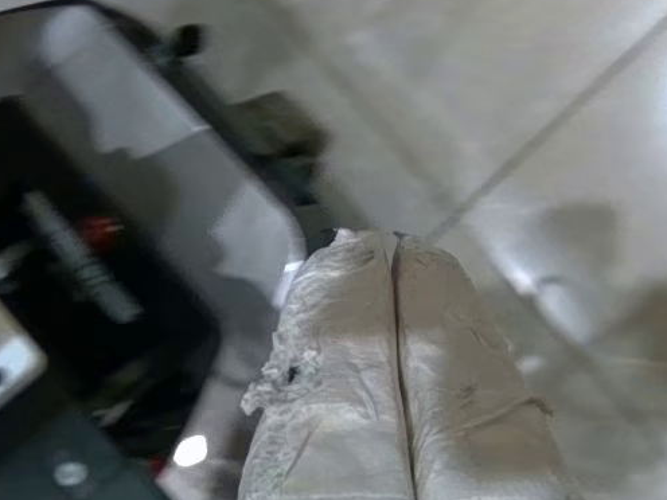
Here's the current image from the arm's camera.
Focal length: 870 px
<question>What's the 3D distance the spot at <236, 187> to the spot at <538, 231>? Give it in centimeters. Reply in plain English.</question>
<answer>The distance separating the spot at <236, 187> and the spot at <538, 231> is roughly 29.1cm.</answer>
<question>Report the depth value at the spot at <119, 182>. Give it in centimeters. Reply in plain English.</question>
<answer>The image puts the spot at <119, 182> at a depth of 62.8cm.</answer>
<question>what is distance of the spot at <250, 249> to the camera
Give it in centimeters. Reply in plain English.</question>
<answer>The distance between the lens and the spot at <250, 249> is 60.0cm.</answer>
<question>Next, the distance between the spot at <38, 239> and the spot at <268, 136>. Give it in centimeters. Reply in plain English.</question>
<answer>The spot at <38, 239> and the spot at <268, 136> sit about 19.7cm from each other.</answer>
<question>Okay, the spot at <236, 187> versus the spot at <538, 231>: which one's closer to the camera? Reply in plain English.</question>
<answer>Between the spot at <236, 187> and the spot at <538, 231>, the one that comes first in depth is the spot at <236, 187>.</answer>
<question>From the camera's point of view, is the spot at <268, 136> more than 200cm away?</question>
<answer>No</answer>
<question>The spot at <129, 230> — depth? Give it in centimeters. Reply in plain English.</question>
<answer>The image puts the spot at <129, 230> at a depth of 63.7cm.</answer>
